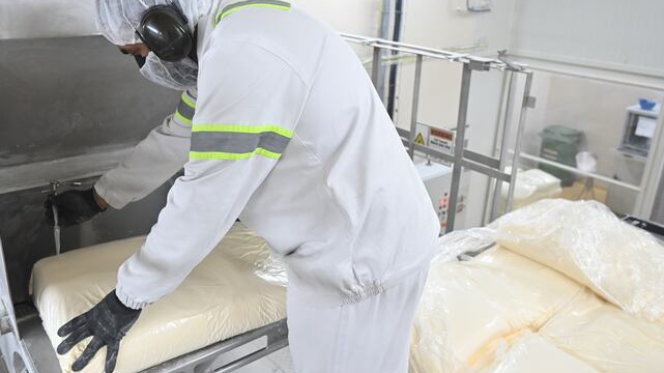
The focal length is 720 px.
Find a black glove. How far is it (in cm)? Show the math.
Location: (99, 331)
Edge pixels: (60, 353), (127, 307)
Span in pixels = sqrt((127 - 60)^2 + (353 - 307)^2) = 81 px
True span: about 19.8 cm
Depth = focal length * true span / span in pixels = 720 * 19.8 / 81 = 176.0 cm
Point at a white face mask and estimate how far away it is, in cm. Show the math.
Location: (171, 73)
Edge pixels: (142, 67), (197, 78)
Span in pixels = sqrt((197 - 142)^2 + (78 - 67)^2) = 56 px
True span: about 13.3 cm
Depth = focal length * true span / span in pixels = 720 * 13.3 / 56 = 171.0 cm
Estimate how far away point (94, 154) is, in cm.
221.4
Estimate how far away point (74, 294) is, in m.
1.896
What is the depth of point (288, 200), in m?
1.678
